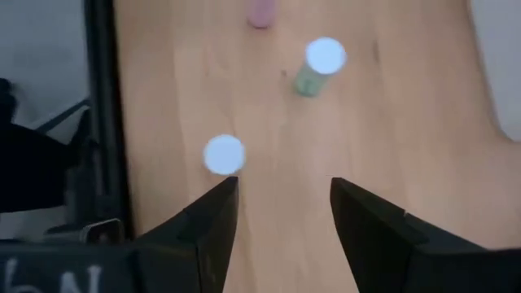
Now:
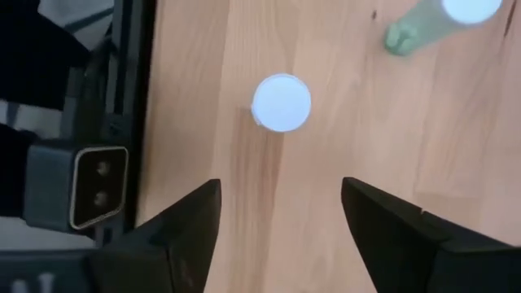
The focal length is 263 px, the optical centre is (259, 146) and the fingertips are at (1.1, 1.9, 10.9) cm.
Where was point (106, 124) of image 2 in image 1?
[98, 204]
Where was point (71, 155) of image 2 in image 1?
[78, 234]
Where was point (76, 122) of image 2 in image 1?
[78, 208]
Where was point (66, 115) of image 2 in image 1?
[69, 206]
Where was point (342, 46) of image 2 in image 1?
[267, 100]
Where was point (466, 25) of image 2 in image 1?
[331, 73]
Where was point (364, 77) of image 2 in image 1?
[289, 118]
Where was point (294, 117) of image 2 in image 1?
[235, 161]
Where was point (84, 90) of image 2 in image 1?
[79, 183]
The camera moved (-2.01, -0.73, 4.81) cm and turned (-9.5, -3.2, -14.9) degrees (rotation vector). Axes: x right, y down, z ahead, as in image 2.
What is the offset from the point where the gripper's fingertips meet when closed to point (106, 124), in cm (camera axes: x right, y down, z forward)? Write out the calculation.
Match in image 1: (98, 204)
Lens distortion: small
With the camera's turn undone = (98, 204) rotated by (9.5, 3.2, 14.9) degrees = (115, 119)
Disparity in x = 115 − 106 = 9 px, too small to triangulate
Estimated depth ≈ 17.1 cm
Right of the camera ≈ -10.1 cm
Down from the camera ≈ -1.5 cm
From the fingertips = (right, down, depth) − fingertips = (-10.1, -1.5, 17.1) − (1.1, 1.9, 10.9) = (-11.2, -3.4, 6.2) cm
Would the fingertips close on that exact spot? no
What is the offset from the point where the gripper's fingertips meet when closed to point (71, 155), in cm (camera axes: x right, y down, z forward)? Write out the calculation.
Match in image 1: (78, 234)
Lens distortion: small
With the camera's turn undone = (78, 234) rotated by (9.5, 3.2, 14.9) degrees = (93, 142)
Disparity in x = 93 − 71 = 22 px
Pixels from centre = 93 − 259 = -166 px
Depth = (focal length × move right − pixels from centre × move ahead) ÷ disparity = (263 × (-2.01) − (-166) × 4.81) ÷ 22 = (-528.63 − (-798.46)) ÷ 22 = 269.83 ÷ 22 = 12.3 cm
Right of the camera ≈ -9.0 cm
Down from the camera ≈ 0.4 cm
From the fingertips = (right, down, depth) − fingertips = (-9.0, 0.4, 12.3) − (1.1, 1.9, 10.9) = (-10.1, -1.5, 1.4) cm
Would the fingertips close on that exact spot? no
